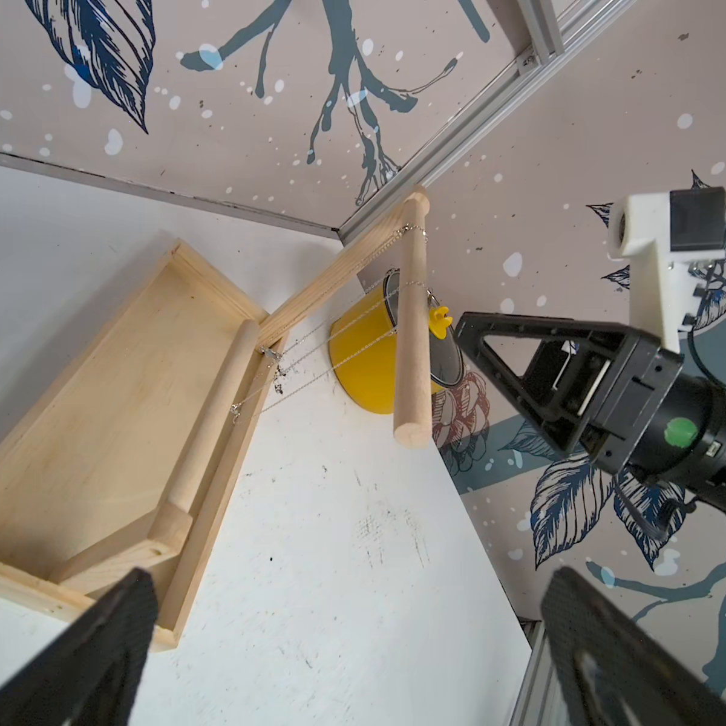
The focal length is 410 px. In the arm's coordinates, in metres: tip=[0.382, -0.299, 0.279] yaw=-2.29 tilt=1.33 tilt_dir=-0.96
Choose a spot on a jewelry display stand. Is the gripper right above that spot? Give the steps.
Jewelry display stand: pixel (98, 440)
Spot straight below the gripper: (24, 693)
Offset right in the image ≈ -0.020 m, after correcting for the viewing angle (in raw pixels, the point is right of the landing spot)
Offset up in the image ≈ 0.143 m
Image right, in the arm's axes = (cos(yaw), sin(yaw)) = (cos(-2.29), sin(-2.29)) = (-0.659, -0.752)
Image up, in the arm's axes = (-sin(yaw), cos(yaw)) = (0.752, -0.659)
Move = offset right × image right + offset up × image up = -0.020 × (-0.659, -0.752) + 0.143 × (0.752, -0.659) = (0.121, -0.079) m
Goal = tip + move = (0.382, -0.299) + (0.121, -0.079) = (0.503, -0.378) m
Length of the move = √(0.121² + (-0.079)²) = 0.145 m
Lined up (within 0.02 m)? 0.145 ≥ 0.02, so no
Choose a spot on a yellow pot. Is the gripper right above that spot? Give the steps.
Yellow pot: pixel (362, 358)
Spot straight below the gripper: (24, 693)
Offset right in the image ≈ 0.213 m
Offset up in the image ≈ 0.335 m
Image right, in the arm's axes = (cos(yaw), sin(yaw)) = (cos(-2.29), sin(-2.29)) = (-0.659, -0.752)
Image up, in the arm's axes = (-sin(yaw), cos(yaw)) = (0.752, -0.659)
Move = offset right × image right + offset up × image up = 0.213 × (-0.659, -0.752) + 0.335 × (0.752, -0.659) = (0.112, -0.381) m
Goal = tip + move = (0.382, -0.299) + (0.112, -0.381) = (0.494, -0.680) m
Length of the move = √(0.112² + (-0.381)²) = 0.397 m
Lined up (within 0.02 m)? 0.397 ≥ 0.02, so no
